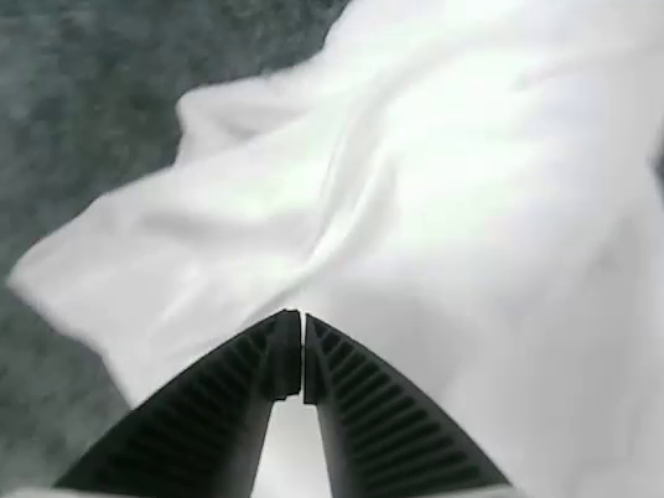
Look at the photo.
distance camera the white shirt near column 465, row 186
0.154 m
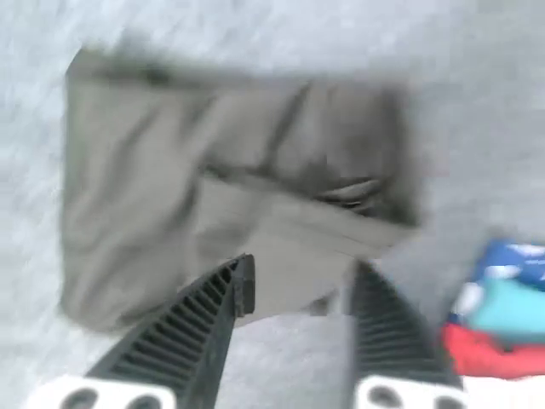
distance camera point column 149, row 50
0.207 m
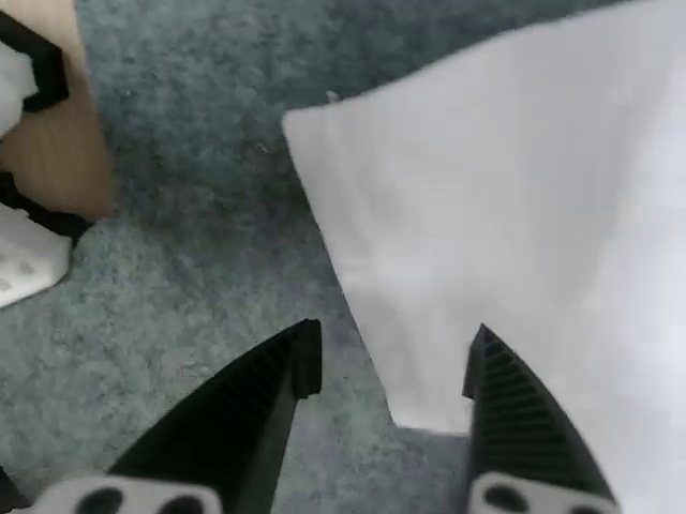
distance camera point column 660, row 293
0.167 m
